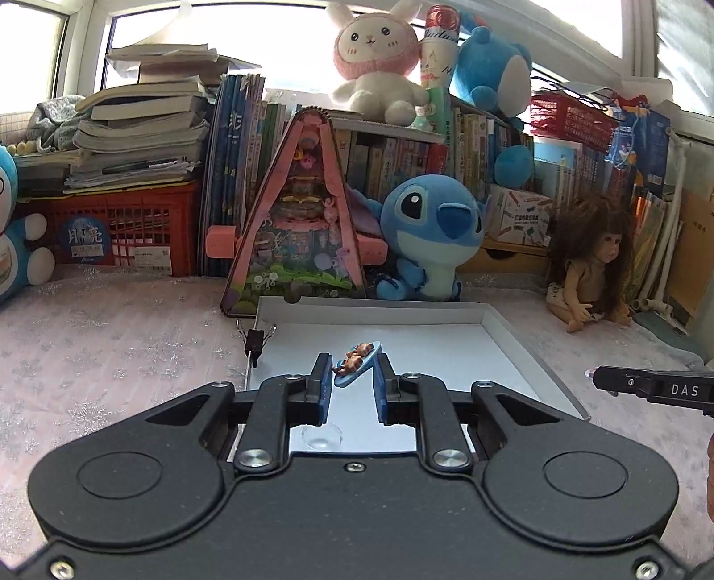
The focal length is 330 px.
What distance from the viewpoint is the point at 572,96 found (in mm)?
502

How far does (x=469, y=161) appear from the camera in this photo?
53.8 centimetres

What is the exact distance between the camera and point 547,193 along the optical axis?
556 millimetres

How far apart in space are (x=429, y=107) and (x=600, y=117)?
16.29 inches

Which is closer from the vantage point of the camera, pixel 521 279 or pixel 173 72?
pixel 173 72

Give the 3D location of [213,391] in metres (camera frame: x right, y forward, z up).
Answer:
(-0.042, 0.088, -0.033)

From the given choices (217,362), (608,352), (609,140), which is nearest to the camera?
(217,362)

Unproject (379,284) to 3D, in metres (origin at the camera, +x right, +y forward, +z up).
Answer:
(0.030, 0.403, -0.004)

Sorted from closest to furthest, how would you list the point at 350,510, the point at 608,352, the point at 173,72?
the point at 350,510 → the point at 173,72 → the point at 608,352

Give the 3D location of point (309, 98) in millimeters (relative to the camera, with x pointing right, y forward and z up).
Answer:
(-86, 550, 340)

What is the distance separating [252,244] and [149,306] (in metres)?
0.154

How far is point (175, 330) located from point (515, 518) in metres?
0.361

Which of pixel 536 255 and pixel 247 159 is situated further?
pixel 536 255

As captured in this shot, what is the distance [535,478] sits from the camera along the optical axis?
0.158 ft

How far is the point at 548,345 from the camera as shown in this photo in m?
0.411

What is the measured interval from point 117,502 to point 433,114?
585 mm

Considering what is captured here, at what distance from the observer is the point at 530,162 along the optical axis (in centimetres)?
49.9

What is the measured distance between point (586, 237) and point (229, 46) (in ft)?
2.421

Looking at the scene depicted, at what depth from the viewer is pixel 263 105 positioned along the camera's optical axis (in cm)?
38.8

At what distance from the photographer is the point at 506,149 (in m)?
0.510

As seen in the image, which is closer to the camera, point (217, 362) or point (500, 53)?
point (217, 362)

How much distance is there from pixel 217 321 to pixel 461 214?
31.2 cm

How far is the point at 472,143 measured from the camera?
52.6cm
